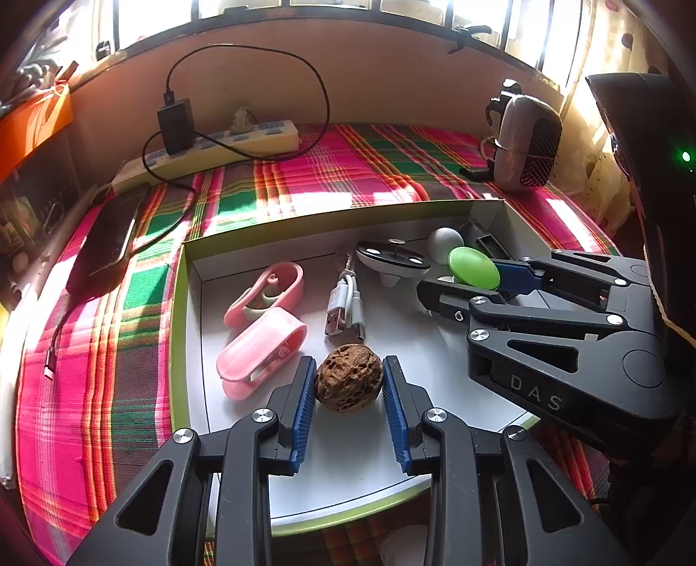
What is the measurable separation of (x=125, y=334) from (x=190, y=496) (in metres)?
0.136

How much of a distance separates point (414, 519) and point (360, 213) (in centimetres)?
17.0

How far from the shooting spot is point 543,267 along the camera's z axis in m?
0.122

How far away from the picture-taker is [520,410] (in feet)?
0.385

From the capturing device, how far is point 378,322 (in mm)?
150

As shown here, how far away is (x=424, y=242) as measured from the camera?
192 millimetres

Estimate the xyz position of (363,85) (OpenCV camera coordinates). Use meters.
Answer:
(0.026, -0.348, 0.342)

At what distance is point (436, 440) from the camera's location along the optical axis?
0.231 feet

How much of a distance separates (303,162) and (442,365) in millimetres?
255

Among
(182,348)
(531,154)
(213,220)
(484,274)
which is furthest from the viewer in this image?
(531,154)

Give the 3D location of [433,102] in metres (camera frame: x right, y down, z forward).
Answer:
(0.159, -0.360, 0.387)

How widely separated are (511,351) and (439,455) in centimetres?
3.9

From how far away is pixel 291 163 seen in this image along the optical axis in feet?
0.898

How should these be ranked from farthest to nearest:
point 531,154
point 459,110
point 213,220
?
point 459,110
point 531,154
point 213,220

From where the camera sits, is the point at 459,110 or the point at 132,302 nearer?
the point at 132,302

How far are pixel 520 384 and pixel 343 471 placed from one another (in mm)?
81

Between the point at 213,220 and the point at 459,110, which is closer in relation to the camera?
the point at 213,220

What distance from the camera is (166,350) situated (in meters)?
0.129

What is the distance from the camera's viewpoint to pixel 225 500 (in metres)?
0.044

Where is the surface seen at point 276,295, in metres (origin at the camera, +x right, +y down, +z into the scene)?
(-0.040, 0.000, 0.144)

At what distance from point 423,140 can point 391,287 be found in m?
0.330

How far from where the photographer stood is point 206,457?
6.3 cm

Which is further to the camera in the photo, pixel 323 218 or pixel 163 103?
pixel 163 103
